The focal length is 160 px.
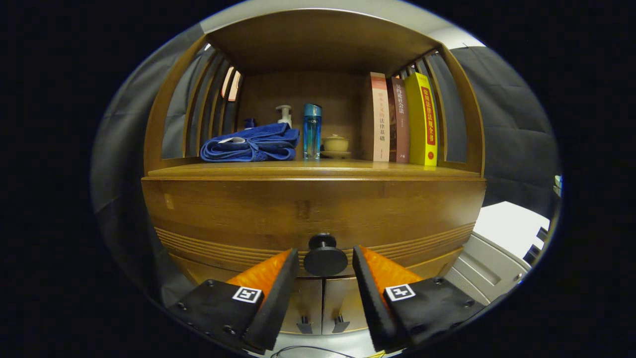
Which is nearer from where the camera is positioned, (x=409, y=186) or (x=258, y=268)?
(x=258, y=268)

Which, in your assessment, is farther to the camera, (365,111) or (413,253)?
(365,111)

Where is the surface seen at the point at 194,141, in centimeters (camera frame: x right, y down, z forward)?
(-30.3, -11.9, 27.9)

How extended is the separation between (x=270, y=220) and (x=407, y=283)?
0.491ft

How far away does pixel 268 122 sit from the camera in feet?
1.671

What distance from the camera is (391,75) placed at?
1.511ft

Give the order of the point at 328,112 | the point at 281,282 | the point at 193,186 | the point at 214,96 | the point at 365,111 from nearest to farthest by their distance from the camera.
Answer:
the point at 281,282 → the point at 193,186 → the point at 214,96 → the point at 365,111 → the point at 328,112

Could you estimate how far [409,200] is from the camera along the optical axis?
0.184 m

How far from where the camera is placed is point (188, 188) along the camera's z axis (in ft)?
0.507

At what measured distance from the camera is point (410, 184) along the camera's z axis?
0.180 m

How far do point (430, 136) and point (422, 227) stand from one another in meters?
0.264

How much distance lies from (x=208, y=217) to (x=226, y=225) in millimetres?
29

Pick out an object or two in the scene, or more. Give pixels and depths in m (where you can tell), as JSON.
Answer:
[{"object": "white appliance", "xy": [497, 248]}, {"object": "wooden countertop", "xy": [397, 170], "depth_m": 0.179}, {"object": "blue bottle", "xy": [312, 132], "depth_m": 0.483}, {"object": "folded blue towel", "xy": [251, 144], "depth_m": 0.262}, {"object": "small lidded cup", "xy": [336, 145], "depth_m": 0.466}, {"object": "round black knob", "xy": [325, 257], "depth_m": 0.134}]

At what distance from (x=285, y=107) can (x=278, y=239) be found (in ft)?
1.557

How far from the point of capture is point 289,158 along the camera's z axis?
0.307 m

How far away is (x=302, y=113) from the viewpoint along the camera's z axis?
0.516 meters

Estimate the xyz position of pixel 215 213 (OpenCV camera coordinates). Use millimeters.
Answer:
(-130, 39, 163)

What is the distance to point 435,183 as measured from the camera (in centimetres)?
18.5
